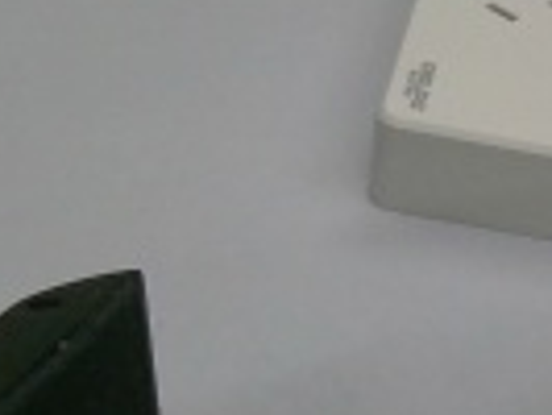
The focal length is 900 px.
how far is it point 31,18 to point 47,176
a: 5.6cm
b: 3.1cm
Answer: a: 5.6cm
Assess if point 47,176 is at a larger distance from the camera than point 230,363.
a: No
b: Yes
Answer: b: Yes
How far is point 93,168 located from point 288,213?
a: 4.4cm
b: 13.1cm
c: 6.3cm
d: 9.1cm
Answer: a: 4.4cm
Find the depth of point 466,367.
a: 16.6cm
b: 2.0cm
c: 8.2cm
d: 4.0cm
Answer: a: 16.6cm
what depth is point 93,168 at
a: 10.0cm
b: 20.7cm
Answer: b: 20.7cm
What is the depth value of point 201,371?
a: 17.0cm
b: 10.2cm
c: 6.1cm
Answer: a: 17.0cm
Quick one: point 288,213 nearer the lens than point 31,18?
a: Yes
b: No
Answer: a: Yes
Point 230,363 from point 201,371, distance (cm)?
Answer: 0.5cm
